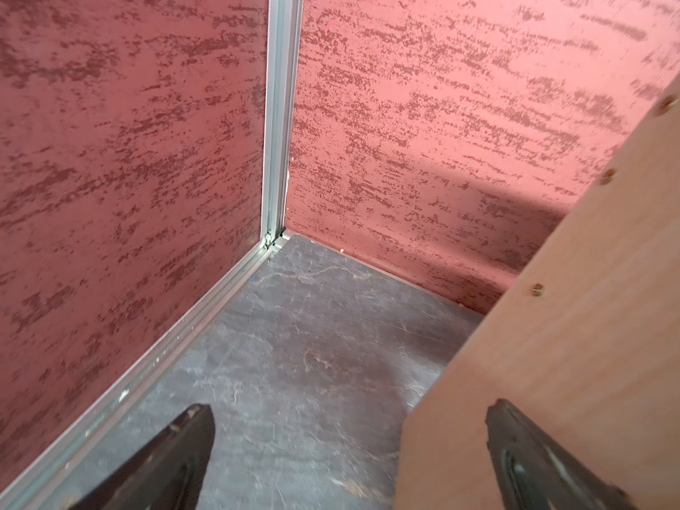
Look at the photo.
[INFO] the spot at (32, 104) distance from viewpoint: 19.3 centimetres.
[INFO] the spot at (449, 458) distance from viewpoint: 20.6 centimetres.
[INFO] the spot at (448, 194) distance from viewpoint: 43.5 centimetres.
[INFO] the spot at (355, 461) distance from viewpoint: 30.0 centimetres.
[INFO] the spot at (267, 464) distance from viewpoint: 28.5 centimetres.
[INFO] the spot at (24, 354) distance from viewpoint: 24.4 centimetres.
